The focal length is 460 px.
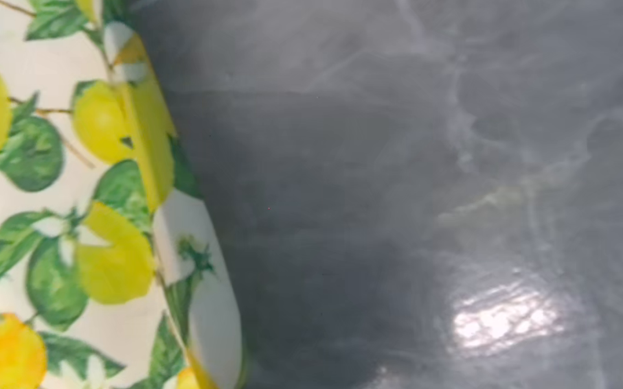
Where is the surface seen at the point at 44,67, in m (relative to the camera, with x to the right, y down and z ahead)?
(-0.068, -0.030, 0.106)

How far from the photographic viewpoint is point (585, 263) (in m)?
0.114

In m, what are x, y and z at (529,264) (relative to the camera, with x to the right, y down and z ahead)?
(0.046, 0.014, 0.115)

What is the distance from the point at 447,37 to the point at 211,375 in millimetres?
83

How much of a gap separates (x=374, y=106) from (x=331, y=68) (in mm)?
13

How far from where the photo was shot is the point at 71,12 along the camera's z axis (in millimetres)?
103

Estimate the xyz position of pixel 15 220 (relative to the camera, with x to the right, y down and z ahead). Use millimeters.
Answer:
(-81, 7, 114)

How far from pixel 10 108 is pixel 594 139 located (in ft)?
0.446

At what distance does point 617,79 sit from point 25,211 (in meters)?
0.139

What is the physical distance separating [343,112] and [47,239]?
8.3 centimetres

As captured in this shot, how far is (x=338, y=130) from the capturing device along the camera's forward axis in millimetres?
112

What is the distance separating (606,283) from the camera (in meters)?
0.114

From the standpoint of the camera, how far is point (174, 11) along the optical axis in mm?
108

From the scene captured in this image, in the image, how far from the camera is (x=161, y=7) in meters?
0.108

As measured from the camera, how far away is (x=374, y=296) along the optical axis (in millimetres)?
119

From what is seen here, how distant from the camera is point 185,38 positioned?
0.110m

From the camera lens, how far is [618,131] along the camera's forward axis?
10.8cm
